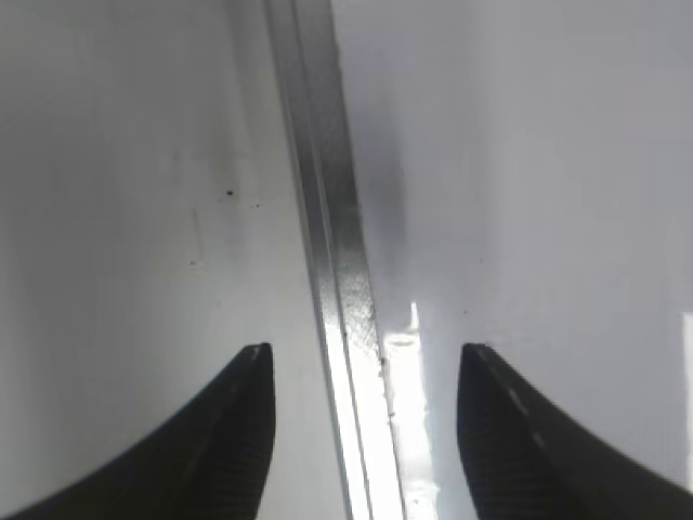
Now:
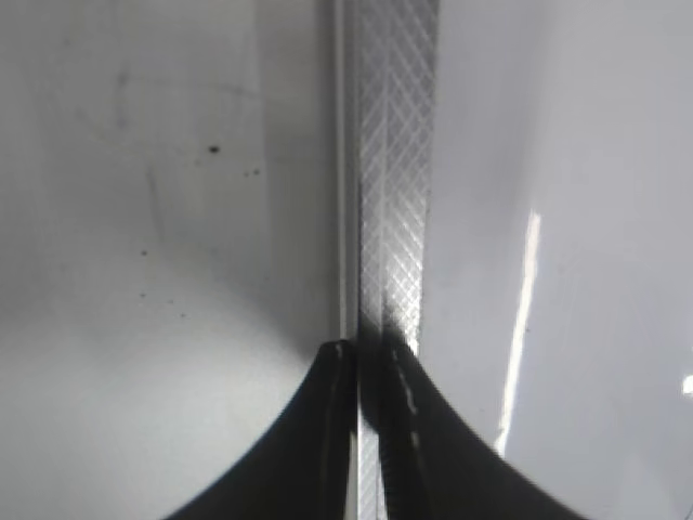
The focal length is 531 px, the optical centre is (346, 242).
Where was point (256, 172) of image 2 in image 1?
[257, 206]
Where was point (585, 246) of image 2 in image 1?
[505, 243]
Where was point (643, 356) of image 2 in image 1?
[592, 341]
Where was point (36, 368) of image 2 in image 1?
[124, 340]
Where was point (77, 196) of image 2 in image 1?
[148, 224]
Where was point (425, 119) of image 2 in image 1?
[353, 157]
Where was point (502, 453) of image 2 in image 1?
hidden
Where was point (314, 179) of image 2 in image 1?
[291, 205]
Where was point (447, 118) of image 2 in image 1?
[374, 157]
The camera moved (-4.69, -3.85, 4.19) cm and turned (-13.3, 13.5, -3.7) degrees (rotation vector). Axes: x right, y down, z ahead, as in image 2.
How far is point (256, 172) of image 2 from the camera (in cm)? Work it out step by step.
Same point in image 1: (257, 206)
Lens distortion: small
With the camera's turn undone = (257, 206) rotated by (13.3, -13.5, 3.7) degrees = (119, 59)
Parallax in x = 119 − 256 = -137 px
Pixels from centre = 119 − 346 = -227 px
Depth = (focal length × move right − pixels from centre × move ahead) / parallax = (531 × (-4.69) − (-227) × 4.19) / (-137) = (-2490.39 − (-951.13)) / (-137) = -1539.26 / (-137) = 11.2 cm
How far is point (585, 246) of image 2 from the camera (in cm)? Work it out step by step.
Same point in image 1: (505, 243)
Lens distortion: small
With the camera's turn undone = (505, 243) rotated by (13.3, -13.5, 3.7) degrees = (381, 126)
Parallax in x = 381 − 585 = -204 px
Pixels from centre = 381 − 346 = 35 px
Depth = (focal length × move right − pixels from centre × move ahead) / parallax = (531 × (-4.69) − 35 × 4.19) / (-204) = (-2490.39 − 146.65) / (-204) = -2637.04 / (-204) = 12.9 cm
